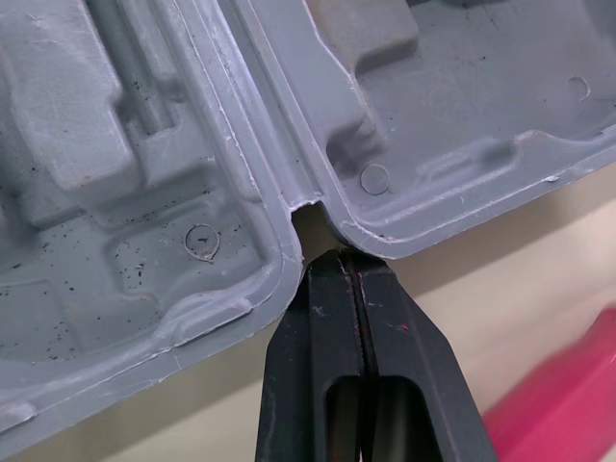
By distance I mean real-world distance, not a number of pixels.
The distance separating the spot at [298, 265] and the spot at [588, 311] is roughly 0.093 m.
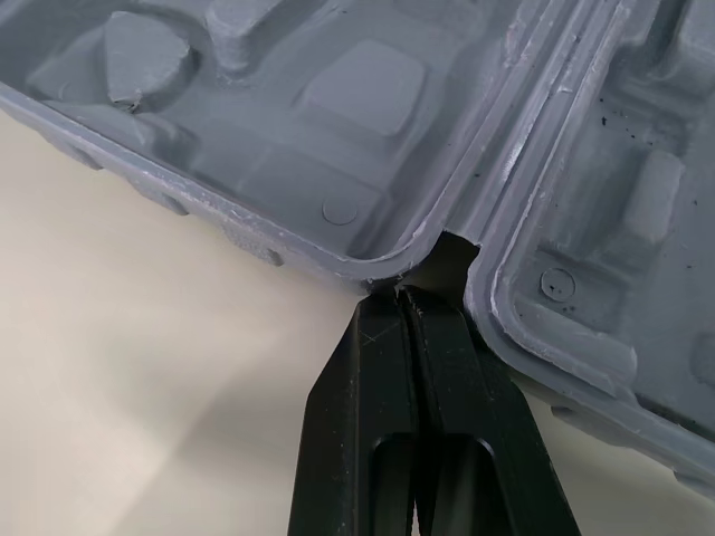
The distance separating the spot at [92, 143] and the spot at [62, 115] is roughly 0.011 m.
